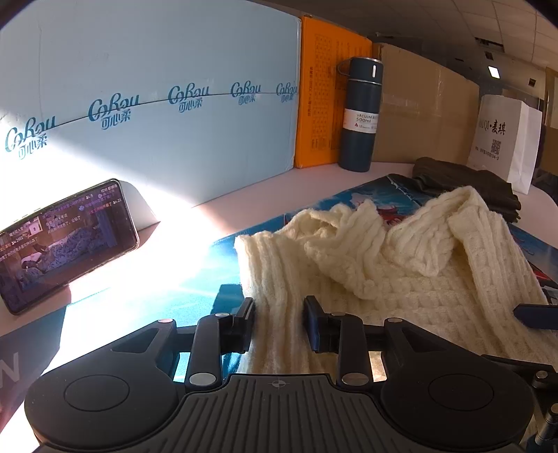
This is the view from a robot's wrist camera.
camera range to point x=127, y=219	0.222 meters
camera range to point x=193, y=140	0.270 meters
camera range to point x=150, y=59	0.186 meters
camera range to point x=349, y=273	0.159 meters
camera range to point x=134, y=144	0.216 meters
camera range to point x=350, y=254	0.173 meters
